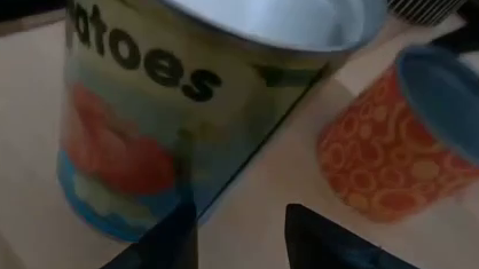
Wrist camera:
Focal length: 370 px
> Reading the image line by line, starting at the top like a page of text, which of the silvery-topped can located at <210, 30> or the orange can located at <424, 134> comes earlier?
the silvery-topped can
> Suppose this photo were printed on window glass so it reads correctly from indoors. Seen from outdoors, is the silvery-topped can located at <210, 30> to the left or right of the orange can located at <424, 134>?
right
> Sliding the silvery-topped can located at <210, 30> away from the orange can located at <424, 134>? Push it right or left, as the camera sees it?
left
